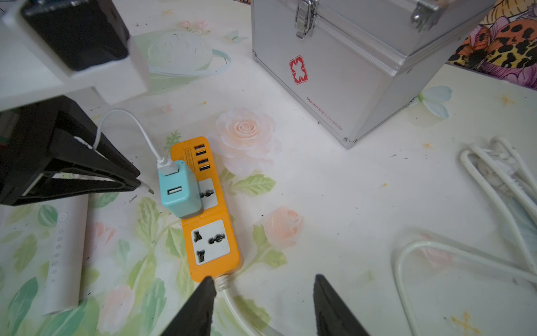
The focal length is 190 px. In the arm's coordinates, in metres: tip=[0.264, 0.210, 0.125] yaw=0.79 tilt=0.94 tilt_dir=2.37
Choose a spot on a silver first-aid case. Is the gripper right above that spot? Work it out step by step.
Silver first-aid case: pixel (353, 55)
Where the gripper would land: (265, 282)
Offset right in the image ~ 0.094 m
Offset up in the image ~ 0.203 m
Image right, in the arm's axes = (cos(yaw), sin(yaw)) = (cos(0.79), sin(0.79)) = (0.704, 0.710)
Image up, in the arm's axes = (-sin(yaw), cos(yaw)) = (-0.710, 0.704)
Move = offset right * image right + offset up * image up = 0.094 * (0.704, 0.710) + 0.203 * (-0.710, 0.704) = (-0.078, 0.210) m
Target = tip + move = (0.264, 0.210) + (-0.078, 0.210) = (0.186, 0.420) m
Distance to move = sqrt((-0.078)**2 + 0.210**2) = 0.224 m
Lined up (within 0.02 m)? 0.224 >= 0.02, so no
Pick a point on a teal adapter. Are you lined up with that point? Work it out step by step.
Teal adapter: pixel (179, 188)
Where the gripper would land: (265, 282)
Offset right in the image ~ -0.079 m
Offset up in the image ~ 0.071 m
Image right, in the arm's axes = (cos(yaw), sin(yaw)) = (cos(0.79), sin(0.79)) = (0.704, 0.710)
Image up, in the arm's axes = (-sin(yaw), cos(yaw)) = (-0.710, 0.704)
Move = offset right * image right + offset up * image up = -0.079 * (0.704, 0.710) + 0.071 * (-0.710, 0.704) = (-0.106, -0.006) m
Target = tip + move = (0.264, 0.210) + (-0.106, -0.006) = (0.158, 0.204) m
Distance to move = sqrt((-0.106)**2 + (-0.006)**2) = 0.106 m
Lined up (within 0.02 m)? 0.106 >= 0.02, so no
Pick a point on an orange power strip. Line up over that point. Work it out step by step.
Orange power strip: pixel (215, 260)
Where the gripper would land: (265, 282)
Offset right in the image ~ -0.049 m
Offset up in the image ~ 0.016 m
Image right, in the arm's axes = (cos(yaw), sin(yaw)) = (cos(0.79), sin(0.79)) = (0.704, 0.710)
Image up, in the arm's axes = (-sin(yaw), cos(yaw)) = (-0.710, 0.704)
Move = offset right * image right + offset up * image up = -0.049 * (0.704, 0.710) + 0.016 * (-0.710, 0.704) = (-0.046, -0.024) m
Target = tip + move = (0.264, 0.210) + (-0.046, -0.024) = (0.218, 0.186) m
Distance to move = sqrt((-0.046)**2 + (-0.024)**2) = 0.052 m
Lined up before the move (within 0.02 m)? 0.052 >= 0.02, so no
